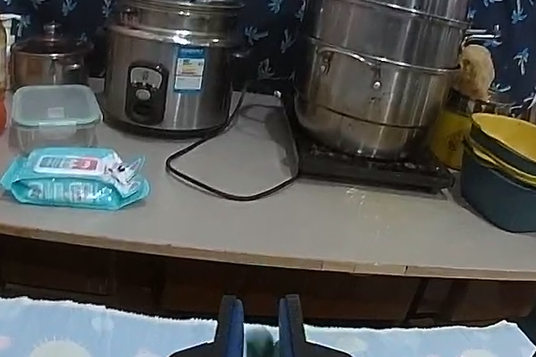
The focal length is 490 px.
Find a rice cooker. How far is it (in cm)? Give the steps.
Pixel: (172, 62)
Edges: (107, 54), (230, 64)
Size in the image = sqrt((230 - 107)^2 + (64 - 54)^2) = 123 px
True size ≈ 21.9 cm
Distance from the camera = focal length * true size / size in the image = 490 * 21.9 / 123 = 87.2 cm
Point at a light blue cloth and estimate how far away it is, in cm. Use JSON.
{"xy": [68, 350], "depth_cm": 42.4}
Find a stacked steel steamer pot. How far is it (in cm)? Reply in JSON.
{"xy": [381, 54], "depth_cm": 73.5}
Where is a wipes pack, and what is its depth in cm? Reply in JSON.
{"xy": [72, 178], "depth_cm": 61.9}
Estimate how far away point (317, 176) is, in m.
0.83
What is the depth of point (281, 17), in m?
1.07
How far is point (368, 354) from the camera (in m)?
0.50
